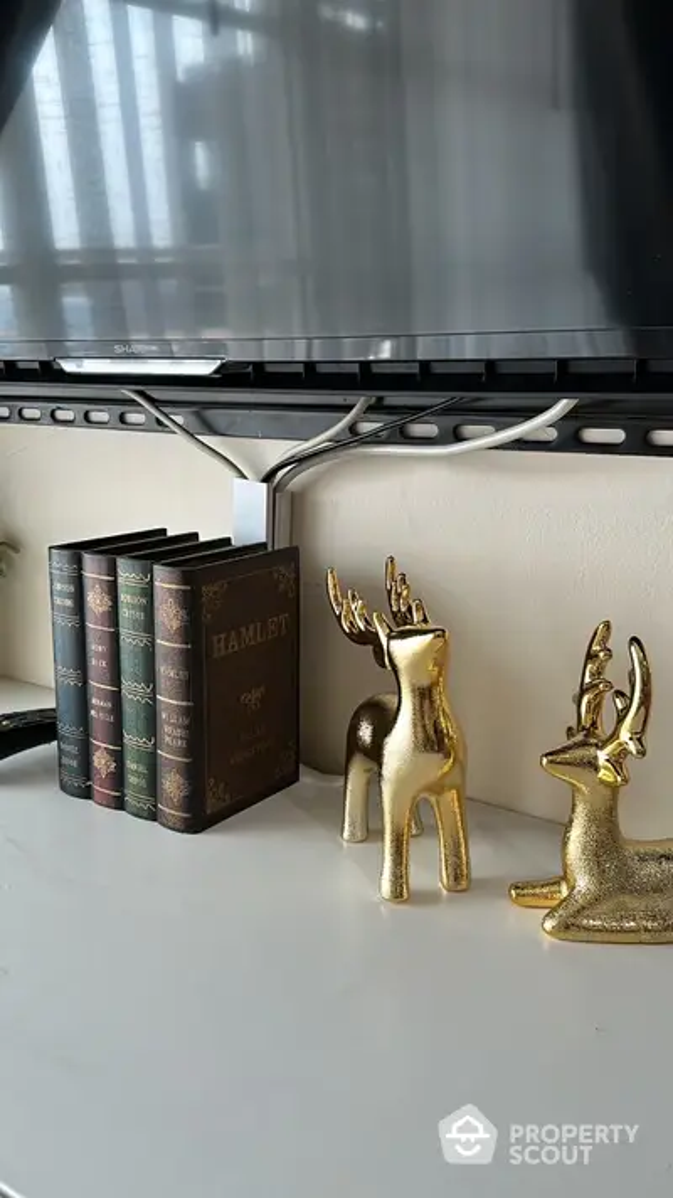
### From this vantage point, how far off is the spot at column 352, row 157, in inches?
40.5in

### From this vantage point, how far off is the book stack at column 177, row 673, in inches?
43.4in

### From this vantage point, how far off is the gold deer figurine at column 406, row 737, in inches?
40.5in

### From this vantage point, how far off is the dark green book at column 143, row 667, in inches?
44.6in

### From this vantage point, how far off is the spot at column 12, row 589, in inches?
58.5in

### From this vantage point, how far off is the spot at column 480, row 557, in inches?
45.5in

